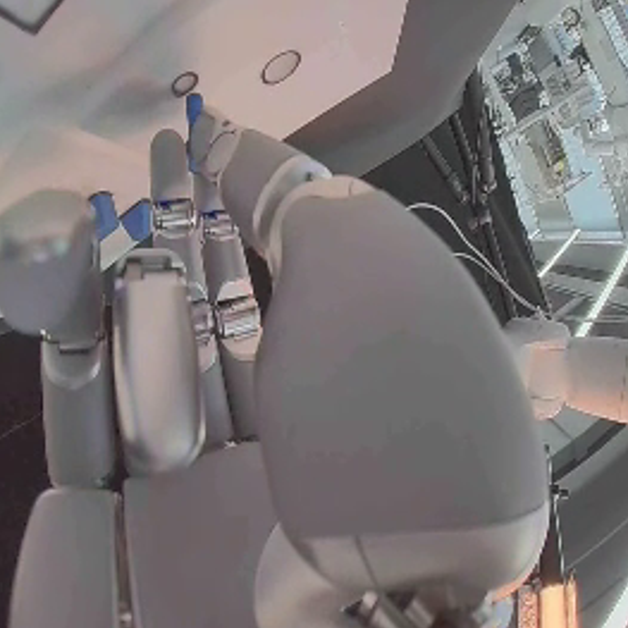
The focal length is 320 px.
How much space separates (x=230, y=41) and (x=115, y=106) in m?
0.052

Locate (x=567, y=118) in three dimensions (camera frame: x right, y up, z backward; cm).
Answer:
(258.1, 143.1, -241.7)

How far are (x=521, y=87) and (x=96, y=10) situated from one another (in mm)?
3859

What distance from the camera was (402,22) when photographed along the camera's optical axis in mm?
164

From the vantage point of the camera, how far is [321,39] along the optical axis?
0.459 ft

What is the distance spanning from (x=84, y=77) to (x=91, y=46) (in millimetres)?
12

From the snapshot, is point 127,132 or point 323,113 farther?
point 323,113

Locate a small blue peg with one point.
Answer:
(194, 111)

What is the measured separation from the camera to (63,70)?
0.233 ft

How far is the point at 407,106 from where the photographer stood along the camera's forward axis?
351 millimetres

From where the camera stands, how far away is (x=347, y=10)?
128mm

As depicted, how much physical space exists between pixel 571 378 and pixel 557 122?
3.379 m

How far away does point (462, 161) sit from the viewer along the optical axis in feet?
2.109

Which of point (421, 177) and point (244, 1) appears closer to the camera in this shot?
point (244, 1)

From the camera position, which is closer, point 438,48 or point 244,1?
point 244,1

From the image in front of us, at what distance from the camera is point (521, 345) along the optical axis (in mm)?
396

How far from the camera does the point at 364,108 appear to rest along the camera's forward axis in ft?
0.904

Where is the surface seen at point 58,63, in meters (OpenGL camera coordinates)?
(-0.080, 0.060, -0.068)
